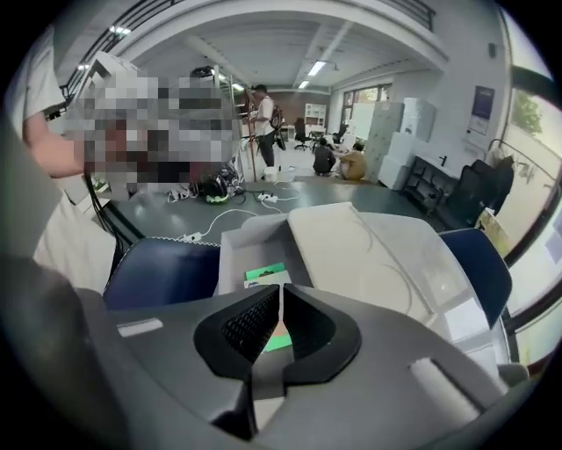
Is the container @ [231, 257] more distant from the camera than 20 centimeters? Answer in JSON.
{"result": true}
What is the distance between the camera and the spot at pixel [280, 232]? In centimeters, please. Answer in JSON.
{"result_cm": 25.7}
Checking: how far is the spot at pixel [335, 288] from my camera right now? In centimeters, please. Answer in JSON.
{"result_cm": 14.2}
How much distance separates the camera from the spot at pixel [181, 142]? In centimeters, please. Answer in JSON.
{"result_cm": 8.6}
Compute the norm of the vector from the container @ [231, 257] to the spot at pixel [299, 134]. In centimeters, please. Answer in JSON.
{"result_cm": 536.0}
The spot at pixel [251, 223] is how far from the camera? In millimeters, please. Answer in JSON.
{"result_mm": 324}
